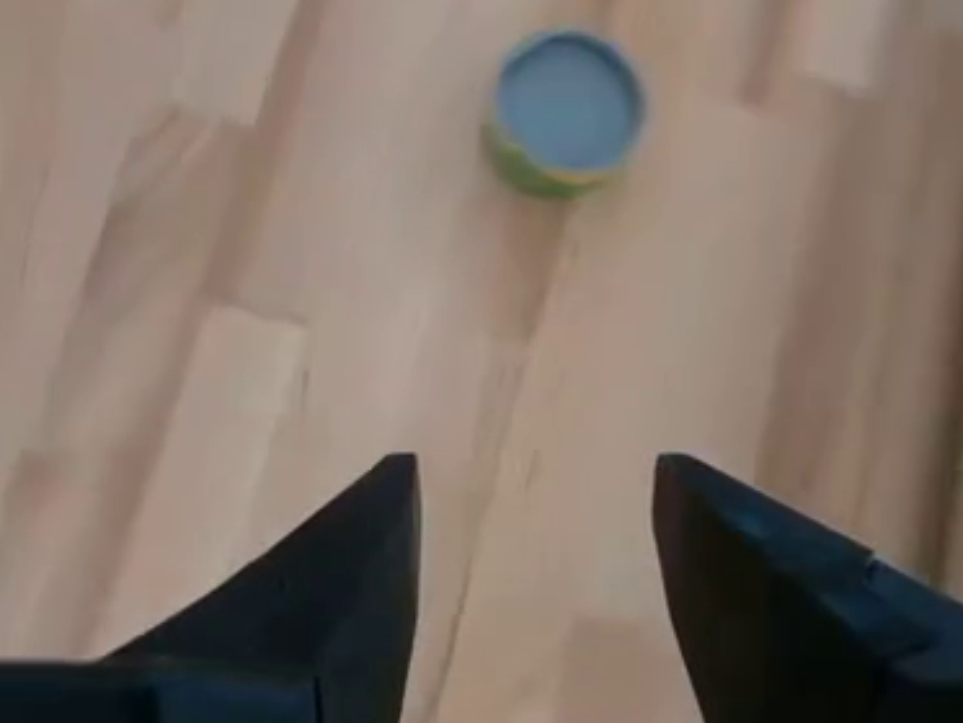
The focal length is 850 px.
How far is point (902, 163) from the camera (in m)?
0.404
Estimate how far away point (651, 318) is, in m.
0.376
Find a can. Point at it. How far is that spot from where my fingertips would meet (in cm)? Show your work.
Where the fingertips would meet: at (552, 485), depth ≈ 10.9 cm
Can: at (569, 101), depth ≈ 36.1 cm
Ahead = object depth - fingertip depth = 36.1 - 10.9 = 25.2 cm
Right of the fingertips ≈ 3.2 cm
Down from the fingertips ≈ -12.0 cm
Total distance = √(ahead² + right² + down²) = √(25.2² + 3.2² + (-12.0)²) = 28.1 cm
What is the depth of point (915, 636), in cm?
6.2
